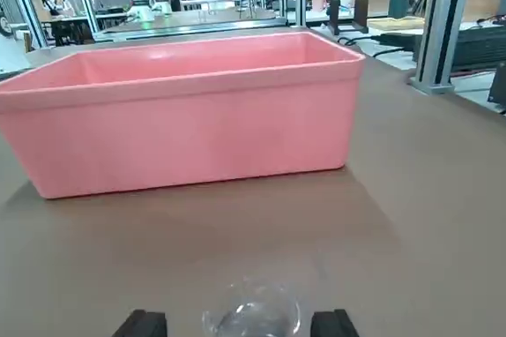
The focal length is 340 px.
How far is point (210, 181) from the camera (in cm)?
33.1
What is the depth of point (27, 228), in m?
0.288
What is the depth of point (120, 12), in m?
4.620
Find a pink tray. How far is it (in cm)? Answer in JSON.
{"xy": [165, 115], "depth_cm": 28.5}
